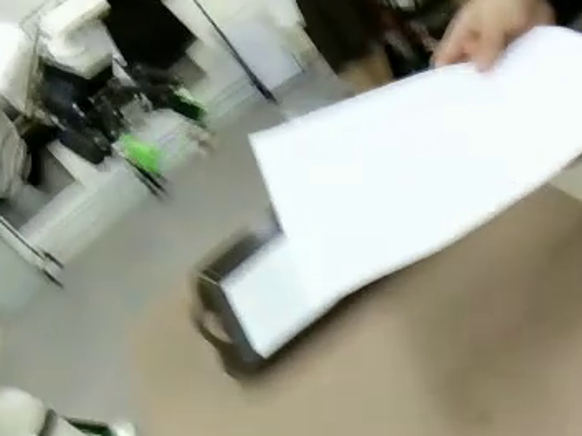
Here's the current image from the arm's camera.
[INFO] the surface at [96, 393]-to-surface at [217, 53] depth gap: 1.64 meters
[INFO] camera range to the surface at [62, 293]: 4.02 meters
[INFO] the surface at [400, 56] range from camera: 3.12 meters
[INFO] measured depth of the surface at [76, 103]: 0.61 meters
